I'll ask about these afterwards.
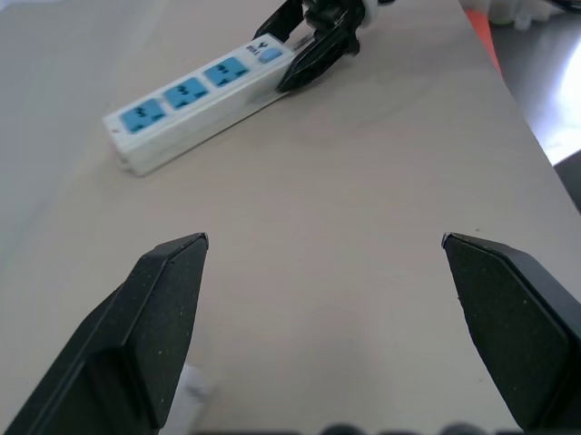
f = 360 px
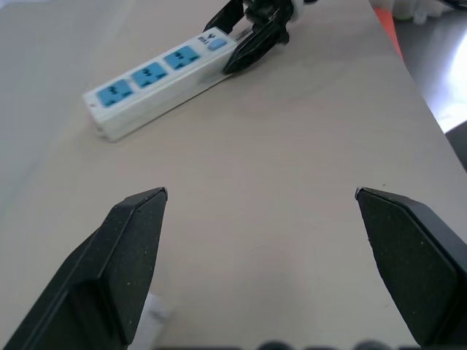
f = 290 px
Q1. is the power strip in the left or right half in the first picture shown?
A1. left

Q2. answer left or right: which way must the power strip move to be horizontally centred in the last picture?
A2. right

